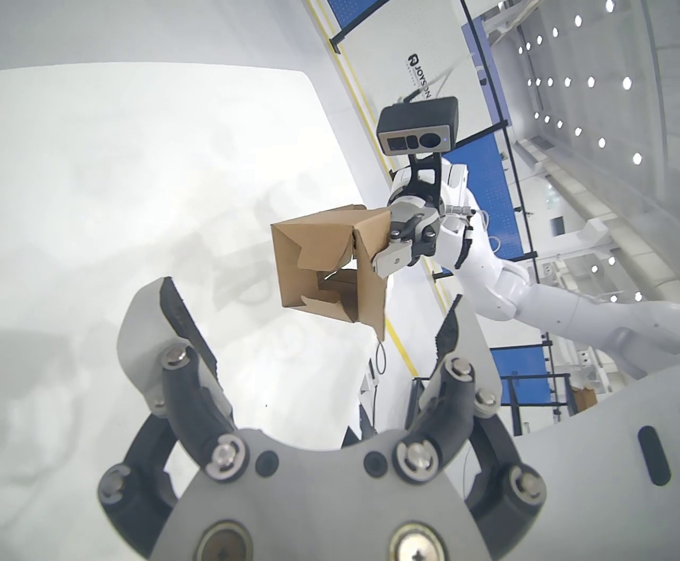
Q1. How far are point [119, 152] and the squared-up brown cardboard carton at pixel [312, 254] from each other? Reply in plain English.
A1. approx 21.8 cm

Q2. Judge whether point [401, 11] lies more than 90 cm away from the camera.
A2. Yep.

Q3. Q: distance between point [430, 87] and point [211, 559]? Reply in plain English.
A3. Estimated: 313.2 cm.

